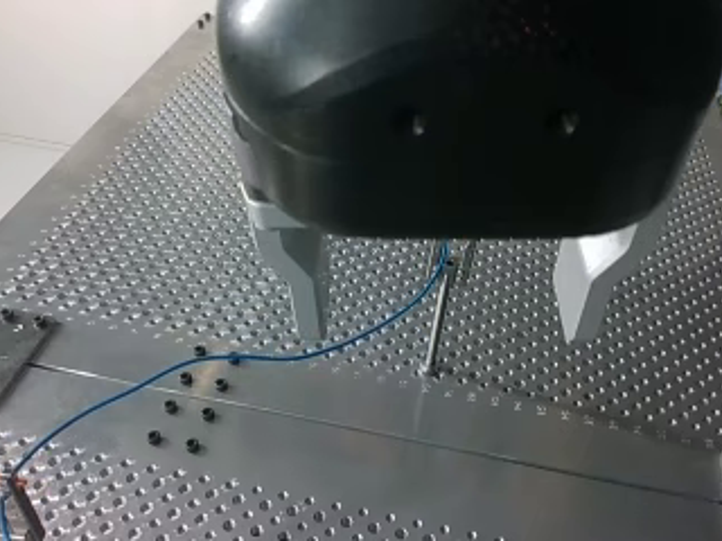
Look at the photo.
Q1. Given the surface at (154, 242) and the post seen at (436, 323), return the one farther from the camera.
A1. the surface at (154, 242)

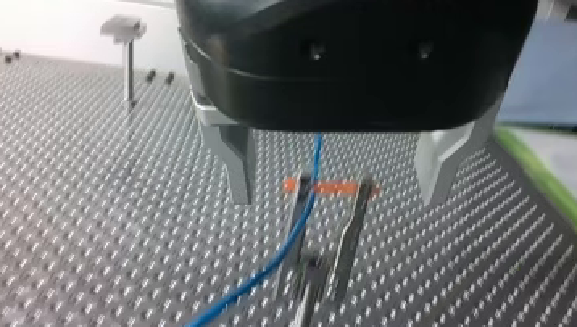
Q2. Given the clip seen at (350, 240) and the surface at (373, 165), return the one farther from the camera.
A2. the surface at (373, 165)

